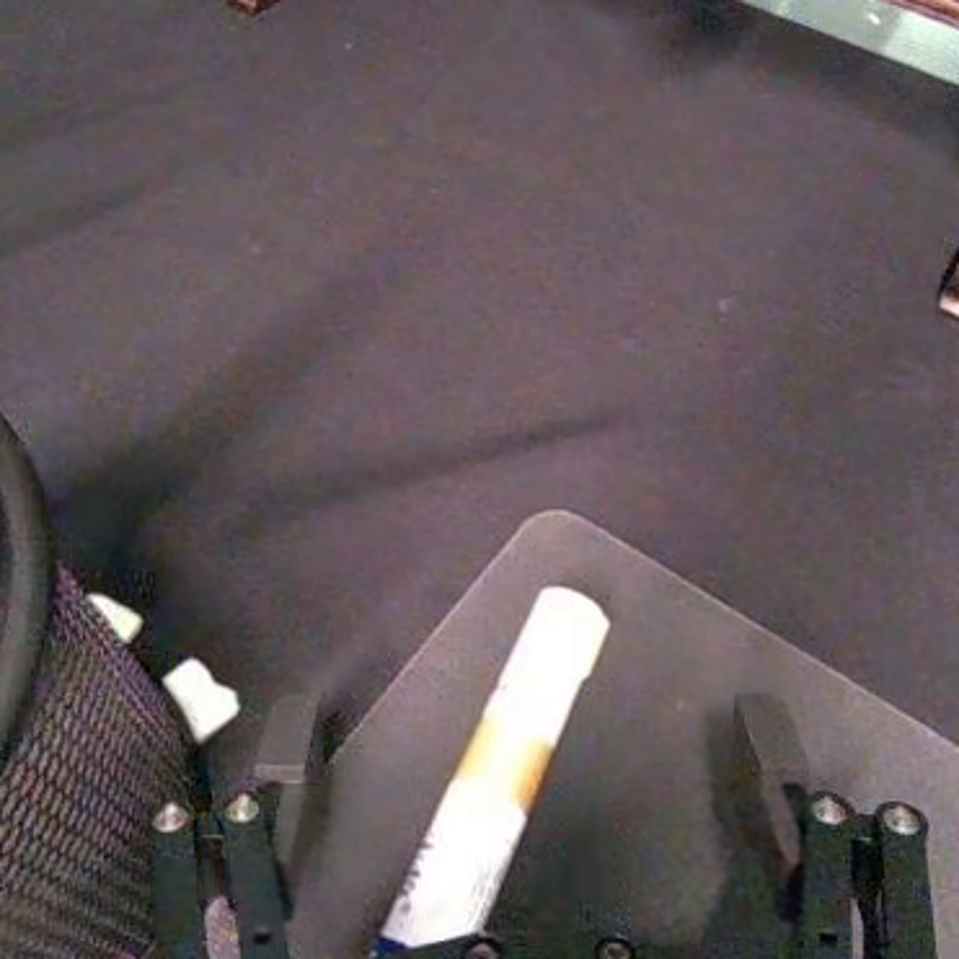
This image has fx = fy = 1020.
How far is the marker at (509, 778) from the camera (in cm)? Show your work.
Physical size ≈ 1.5 cm
Edge pixels: (464, 758), (537, 790)
Apparent size = √((537 − 464)² + (790 − 758)²) = 80 px
Depth = focal length × physical size ÷ apparent size = 1020 × 1.5 ÷ 80 = 19.1 cm
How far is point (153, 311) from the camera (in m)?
0.263
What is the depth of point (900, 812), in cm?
13.5
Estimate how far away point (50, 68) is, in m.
0.325
